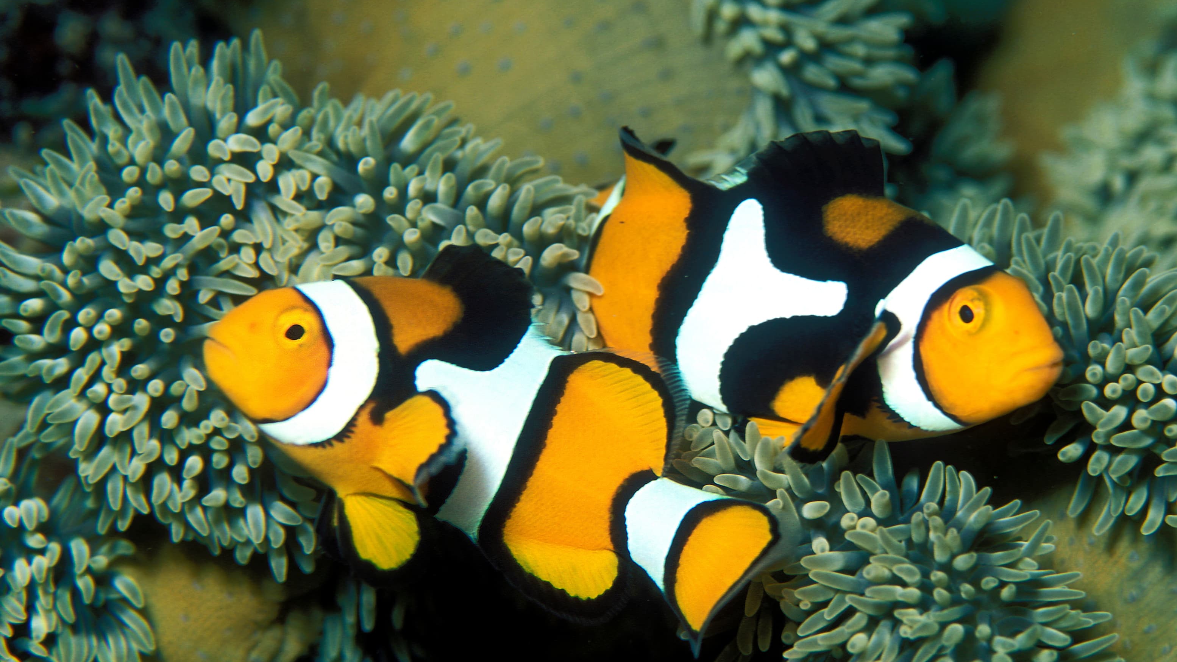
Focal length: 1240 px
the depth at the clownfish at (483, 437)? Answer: about 16.0 cm
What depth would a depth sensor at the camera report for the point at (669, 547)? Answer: about 15.3 cm
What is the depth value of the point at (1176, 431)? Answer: about 16.9 cm
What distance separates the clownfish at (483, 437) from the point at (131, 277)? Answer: about 5.7 cm
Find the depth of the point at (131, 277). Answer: about 17.2 cm
